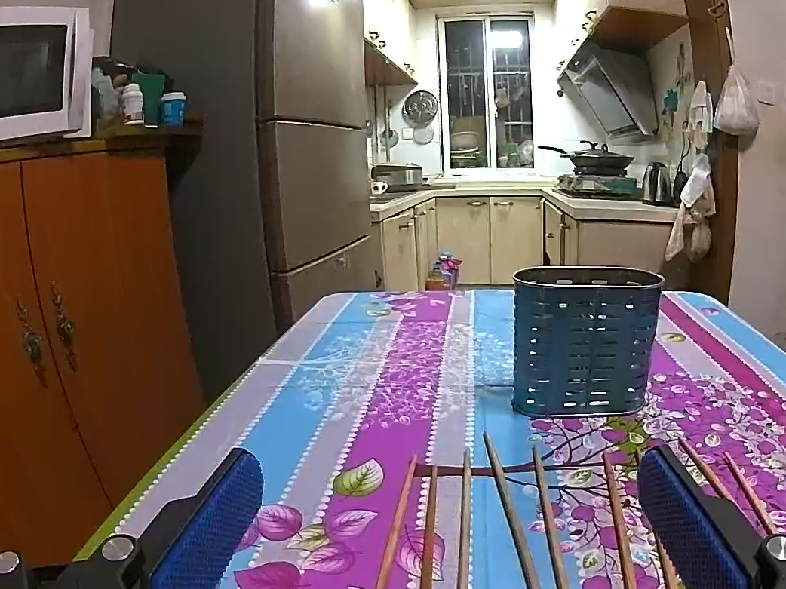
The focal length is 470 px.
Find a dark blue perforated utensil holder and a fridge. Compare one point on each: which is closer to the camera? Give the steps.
Dark blue perforated utensil holder: at (584, 322), depth ≈ 43.4 cm
Fridge: at (241, 13), depth ≈ 84.9 cm
Compare the depths: 43.4 < 84.9
Answer: dark blue perforated utensil holder
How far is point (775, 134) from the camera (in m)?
1.343
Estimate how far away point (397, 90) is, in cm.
345.9
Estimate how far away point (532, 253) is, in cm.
334.4
